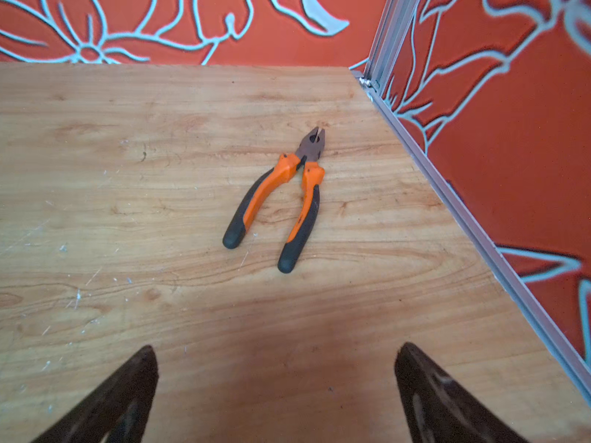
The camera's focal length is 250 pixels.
The distance from the camera to the point at (75,263) is 167 mm.
Measured from the camera, the point at (121,288) is 162 mm away.
From the point at (121,288) to the point at (339,160) it is 228 mm.
Seen from the camera, of the point at (277,68) and the point at (339,160) the further one is the point at (277,68).
